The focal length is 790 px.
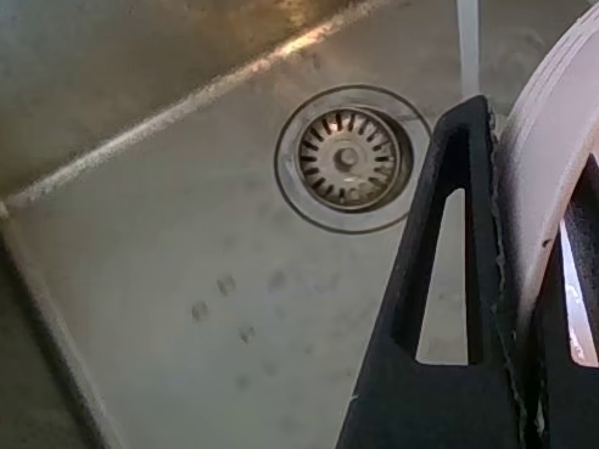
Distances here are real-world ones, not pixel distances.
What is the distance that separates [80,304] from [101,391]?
61 millimetres

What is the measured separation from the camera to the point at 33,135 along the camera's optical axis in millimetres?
540

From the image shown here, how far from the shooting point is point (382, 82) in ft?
1.956

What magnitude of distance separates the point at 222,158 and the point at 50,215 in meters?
0.124

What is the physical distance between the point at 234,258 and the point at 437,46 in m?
0.224

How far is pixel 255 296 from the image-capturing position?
553 mm

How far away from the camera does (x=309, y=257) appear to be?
1.831 feet

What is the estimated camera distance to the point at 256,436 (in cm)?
52.2

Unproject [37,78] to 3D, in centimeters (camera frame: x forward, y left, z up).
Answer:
(50.4, 15.7, 9.0)

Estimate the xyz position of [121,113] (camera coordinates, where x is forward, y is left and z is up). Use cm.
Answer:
(56.6, 12.0, 7.8)

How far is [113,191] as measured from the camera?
0.591 metres

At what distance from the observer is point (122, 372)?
54.8 cm

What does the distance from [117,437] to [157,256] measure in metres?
0.120

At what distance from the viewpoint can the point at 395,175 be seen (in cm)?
57.1

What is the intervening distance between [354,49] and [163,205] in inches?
7.19

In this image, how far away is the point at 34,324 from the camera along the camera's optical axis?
0.557m

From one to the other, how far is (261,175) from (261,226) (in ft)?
0.128

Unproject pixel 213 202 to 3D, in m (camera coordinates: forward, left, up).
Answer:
(0.579, 0.058, 0.017)
